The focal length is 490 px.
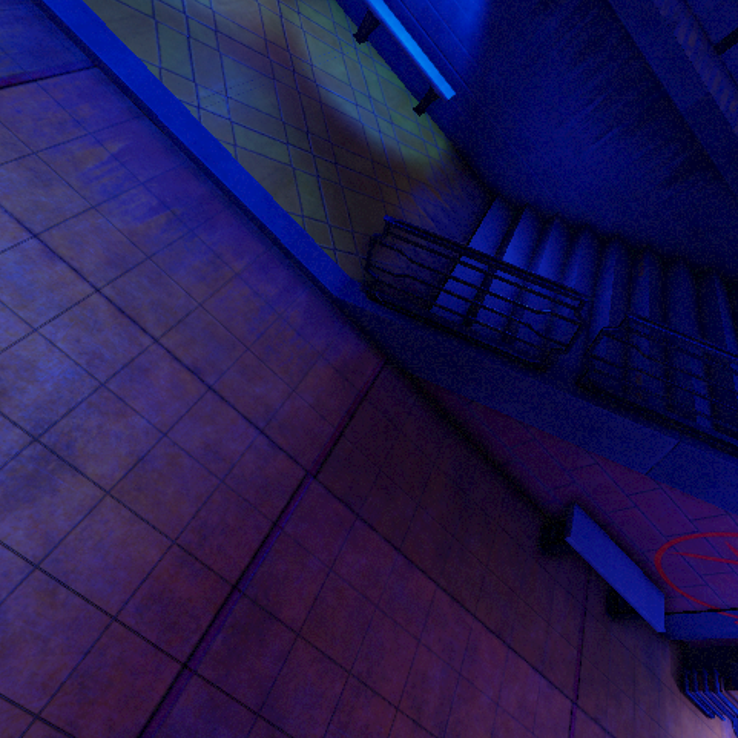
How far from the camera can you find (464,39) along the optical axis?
9852 mm

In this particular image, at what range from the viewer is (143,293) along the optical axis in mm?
5218

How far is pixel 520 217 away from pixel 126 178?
796 centimetres

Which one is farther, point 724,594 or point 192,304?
point 724,594

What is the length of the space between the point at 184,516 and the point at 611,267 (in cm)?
912

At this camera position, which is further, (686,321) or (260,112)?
(686,321)

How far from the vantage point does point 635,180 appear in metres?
10.1

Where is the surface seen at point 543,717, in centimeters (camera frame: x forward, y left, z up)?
(614, -227, -450)

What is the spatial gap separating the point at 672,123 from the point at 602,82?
5.17 feet

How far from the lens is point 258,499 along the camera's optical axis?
199 inches

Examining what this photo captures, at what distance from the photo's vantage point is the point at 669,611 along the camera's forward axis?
26.8 ft

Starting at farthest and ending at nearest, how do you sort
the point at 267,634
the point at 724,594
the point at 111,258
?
the point at 724,594
the point at 111,258
the point at 267,634

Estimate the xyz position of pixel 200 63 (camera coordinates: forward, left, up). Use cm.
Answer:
(704, 232, 424)

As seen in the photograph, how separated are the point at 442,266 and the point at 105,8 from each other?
5.84 metres

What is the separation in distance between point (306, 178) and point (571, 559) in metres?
7.33

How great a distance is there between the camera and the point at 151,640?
4018 mm

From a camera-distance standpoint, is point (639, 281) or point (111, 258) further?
point (639, 281)

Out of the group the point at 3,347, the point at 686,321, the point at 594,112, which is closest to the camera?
the point at 3,347

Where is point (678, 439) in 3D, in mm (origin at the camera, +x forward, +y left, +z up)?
(5966, -3912, -893)

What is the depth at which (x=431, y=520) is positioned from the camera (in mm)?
6339

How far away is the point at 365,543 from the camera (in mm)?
5595

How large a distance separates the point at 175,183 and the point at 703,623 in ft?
34.4

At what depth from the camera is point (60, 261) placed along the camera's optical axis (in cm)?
484
